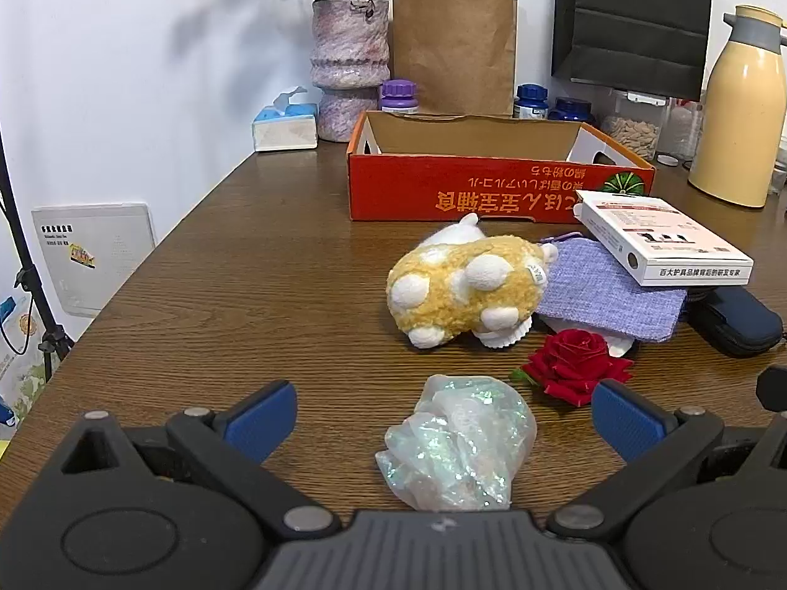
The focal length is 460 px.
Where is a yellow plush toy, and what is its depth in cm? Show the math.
Position in the image: (467, 290)
Edges: (397, 261), (532, 315)
Apparent size = sqrt((532 - 397)^2 + (315 - 261)^2) = 145 px
Real size: about 8.6 cm
Distance from the camera = focal length * real size / apparent size = 460 * 8.6 / 145 = 27.3 cm
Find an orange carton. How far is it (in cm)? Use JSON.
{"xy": [486, 185], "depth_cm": 44.8}
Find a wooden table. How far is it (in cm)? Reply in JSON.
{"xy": [201, 290], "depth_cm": 33.5}
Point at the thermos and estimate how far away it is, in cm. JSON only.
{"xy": [746, 104], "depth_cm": 53.6}
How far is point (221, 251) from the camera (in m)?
0.393
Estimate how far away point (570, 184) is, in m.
0.456
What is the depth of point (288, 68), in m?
0.761
